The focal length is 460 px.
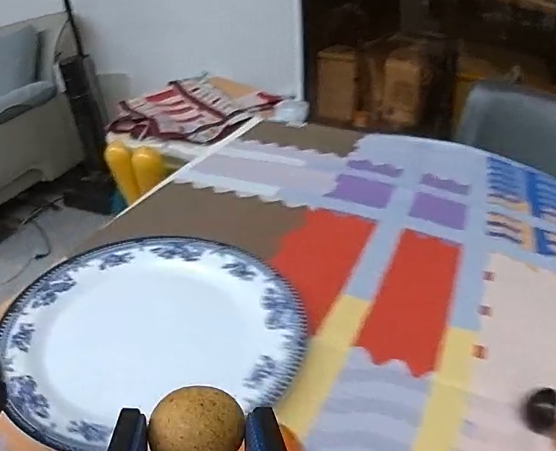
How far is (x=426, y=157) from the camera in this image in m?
0.599

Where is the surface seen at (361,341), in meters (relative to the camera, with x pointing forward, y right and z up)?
(0.304, 0.058, -0.077)

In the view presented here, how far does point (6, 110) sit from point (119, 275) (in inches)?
64.80

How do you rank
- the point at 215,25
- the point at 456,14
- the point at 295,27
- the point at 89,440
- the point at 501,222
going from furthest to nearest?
the point at 215,25 > the point at 295,27 > the point at 456,14 > the point at 501,222 > the point at 89,440

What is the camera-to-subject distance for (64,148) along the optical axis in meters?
1.991

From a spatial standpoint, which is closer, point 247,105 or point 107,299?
point 107,299

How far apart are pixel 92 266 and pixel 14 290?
1.377 m

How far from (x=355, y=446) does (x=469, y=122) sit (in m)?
0.561

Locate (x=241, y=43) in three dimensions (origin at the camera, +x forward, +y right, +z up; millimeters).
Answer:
(1635, -112, 685)

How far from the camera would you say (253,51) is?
5.380ft

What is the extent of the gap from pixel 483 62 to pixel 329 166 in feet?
2.977

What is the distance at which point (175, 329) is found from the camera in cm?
30.4

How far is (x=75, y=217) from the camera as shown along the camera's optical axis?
190.3 cm

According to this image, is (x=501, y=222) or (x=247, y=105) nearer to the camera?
(x=501, y=222)

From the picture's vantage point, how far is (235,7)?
157.0 centimetres

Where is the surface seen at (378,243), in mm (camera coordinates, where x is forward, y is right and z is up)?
(411, 91, -14)

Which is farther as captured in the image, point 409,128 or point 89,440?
point 409,128

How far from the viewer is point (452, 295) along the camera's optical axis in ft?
1.148

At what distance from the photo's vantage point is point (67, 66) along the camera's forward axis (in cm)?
167.3

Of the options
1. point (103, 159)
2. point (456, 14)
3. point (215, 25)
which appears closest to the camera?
point (456, 14)

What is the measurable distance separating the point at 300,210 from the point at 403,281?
139 mm

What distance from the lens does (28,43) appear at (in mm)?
1813

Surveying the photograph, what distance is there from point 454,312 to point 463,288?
0.035 meters
